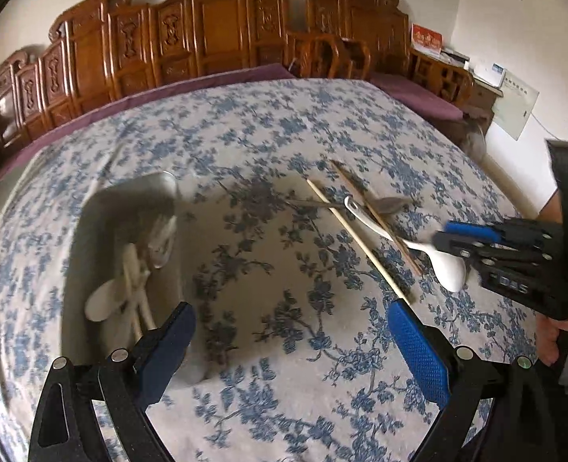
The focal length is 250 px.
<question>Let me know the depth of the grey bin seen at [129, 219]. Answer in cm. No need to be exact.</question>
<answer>Depth: 25 cm.</answer>
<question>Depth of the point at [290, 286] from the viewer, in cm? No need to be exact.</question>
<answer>The camera is 22 cm from the point at [290, 286].</answer>
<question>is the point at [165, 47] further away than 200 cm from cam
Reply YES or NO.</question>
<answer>NO</answer>
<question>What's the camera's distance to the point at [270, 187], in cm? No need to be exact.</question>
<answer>The point at [270, 187] sits about 31 cm away.</answer>
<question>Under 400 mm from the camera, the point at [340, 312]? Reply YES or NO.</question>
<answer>YES</answer>
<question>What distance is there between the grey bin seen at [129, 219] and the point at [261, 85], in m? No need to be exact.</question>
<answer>It's about 0.49 m.</answer>
